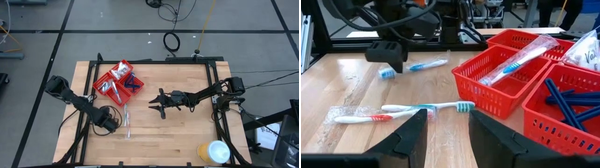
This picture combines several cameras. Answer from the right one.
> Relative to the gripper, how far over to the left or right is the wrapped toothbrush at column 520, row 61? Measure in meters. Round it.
Right: 0.16 meters
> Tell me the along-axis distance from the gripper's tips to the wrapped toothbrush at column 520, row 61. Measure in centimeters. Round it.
Approx. 23 centimeters
